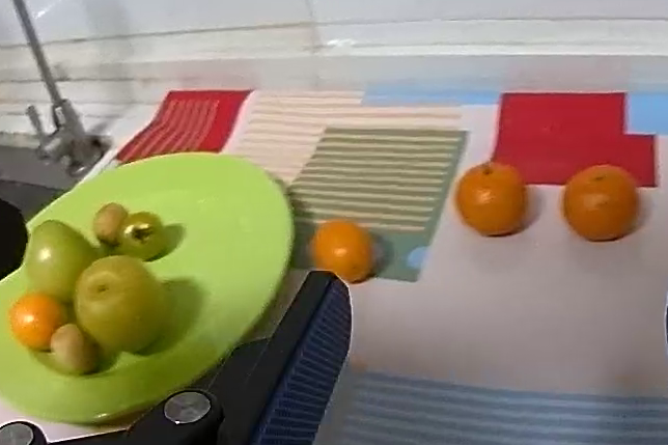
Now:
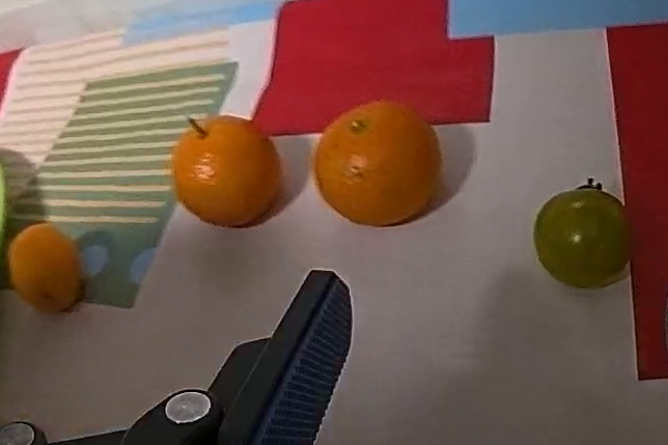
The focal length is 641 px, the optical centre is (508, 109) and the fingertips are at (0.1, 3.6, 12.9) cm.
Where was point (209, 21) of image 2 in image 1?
[439, 98]
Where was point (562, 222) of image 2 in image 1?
out of view
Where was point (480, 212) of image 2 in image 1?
[658, 239]
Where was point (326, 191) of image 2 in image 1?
[569, 215]
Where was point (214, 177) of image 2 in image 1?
[491, 202]
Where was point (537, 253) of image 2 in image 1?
out of view
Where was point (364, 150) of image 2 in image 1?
[604, 191]
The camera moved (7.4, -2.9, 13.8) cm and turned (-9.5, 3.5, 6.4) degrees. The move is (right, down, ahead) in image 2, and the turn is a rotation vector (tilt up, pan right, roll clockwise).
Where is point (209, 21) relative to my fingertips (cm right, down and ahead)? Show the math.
Match in image 1: (439, 98)
Lens distortion: too large to triangulate
Estimated depth ≈ 30.8 cm
Right of the camera ≈ -15.7 cm
Down from the camera ≈ -4.6 cm
Offset = (right, down, depth) - fingertips = (-15.7, -4.6, 30.8) - (0.1, 3.6, 12.9) = (-15.8, -8.2, 17.9) cm
Would closing now pinch that exact spot? no
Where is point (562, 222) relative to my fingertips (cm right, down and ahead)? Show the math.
Match in image 1: out of view, so can't triangulate
Estimated depth ≈ 17.4 cm
Right of the camera = (x - centre x) × depth / focal length = (562 - 508) × 17.4 / 641 = 1.5 cm
Down from the camera = (y - centre y) × depth / focal length = (222 - 109) × 17.4 / 641 = 3.1 cm
Offset = (right, down, depth) - fingertips = (1.5, 3.1, 17.4) - (0.1, 3.6, 12.9) = (1.4, -0.5, 4.5) cm
Would closing now pinch that exact spot? no
